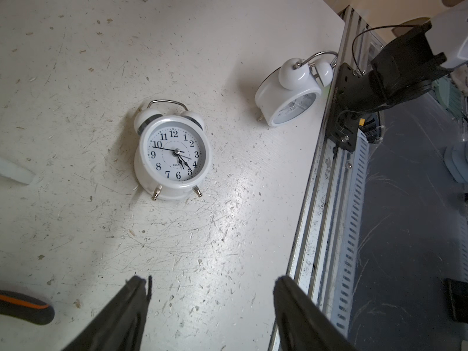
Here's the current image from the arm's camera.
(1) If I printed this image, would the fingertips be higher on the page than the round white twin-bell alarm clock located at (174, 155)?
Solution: No.
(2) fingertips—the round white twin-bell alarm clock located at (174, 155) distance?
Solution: 0.147 metres away.
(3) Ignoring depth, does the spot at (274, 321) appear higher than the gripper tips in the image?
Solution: No.
